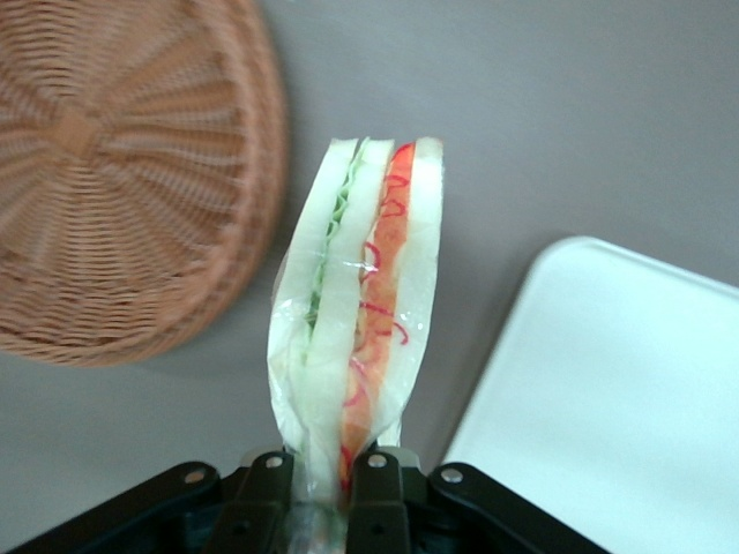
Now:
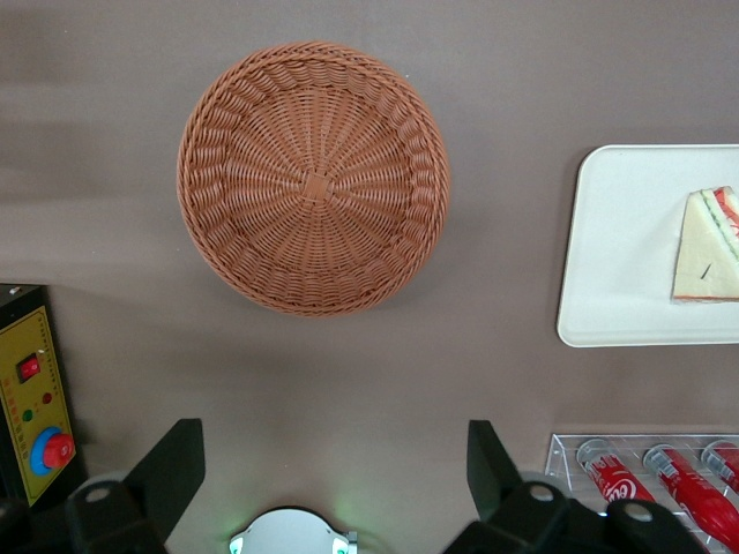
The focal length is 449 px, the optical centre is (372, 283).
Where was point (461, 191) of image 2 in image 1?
hidden
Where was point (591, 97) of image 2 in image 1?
[587, 144]
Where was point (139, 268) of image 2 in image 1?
out of view
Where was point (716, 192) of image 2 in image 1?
out of view
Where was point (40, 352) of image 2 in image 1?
out of view
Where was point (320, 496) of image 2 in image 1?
out of view
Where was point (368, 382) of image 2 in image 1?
[112, 473]
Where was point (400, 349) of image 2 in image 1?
[171, 440]
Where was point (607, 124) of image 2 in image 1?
[601, 199]
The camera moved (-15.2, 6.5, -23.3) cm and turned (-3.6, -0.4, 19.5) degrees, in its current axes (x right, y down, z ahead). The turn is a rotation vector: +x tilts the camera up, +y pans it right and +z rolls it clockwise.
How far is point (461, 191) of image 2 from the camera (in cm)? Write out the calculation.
Same point in image 1: hidden, so can't triangulate
Estimated depth ~ 54.3 cm
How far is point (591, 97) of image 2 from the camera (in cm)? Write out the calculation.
Same point in image 1: (587, 144)
Lens distortion: small
Corrected for the turn = (587, 144) rotated by (3.6, 0.4, -19.5) degrees = (531, 45)
Parallax in x = 531 - 591 = -60 px
Pixels from centre = 531 - 372 = 159 px
Depth = (focal length * move right - pixels from centre * move ahead) / parallax = (449 * (-15.2) - 159 * (-23.3)) / (-60) = (-6824.8 - (-3704.7)) / (-60) = -3120.1 / (-60) = 52.0 cm
